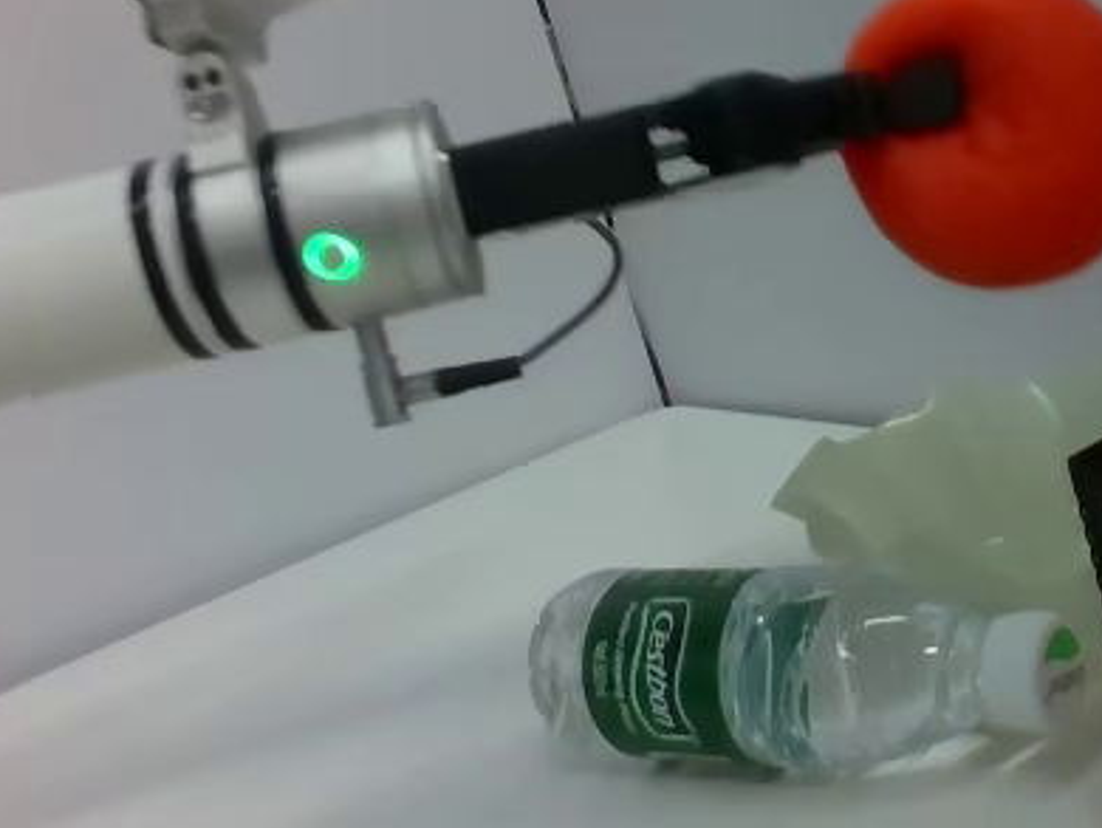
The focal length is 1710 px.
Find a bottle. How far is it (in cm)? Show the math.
Position in the image: (820, 673)
Edge pixels: (809, 566), (809, 772)
Apparent size = 772 − 566 = 206 px
Actual size ≈ 6.0 cm
Depth = focal length × actual size / apparent size = 1710 × 6.0 / 206 = 49.8 cm
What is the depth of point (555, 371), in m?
0.994
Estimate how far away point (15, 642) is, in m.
0.857
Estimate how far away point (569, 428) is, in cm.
100.4
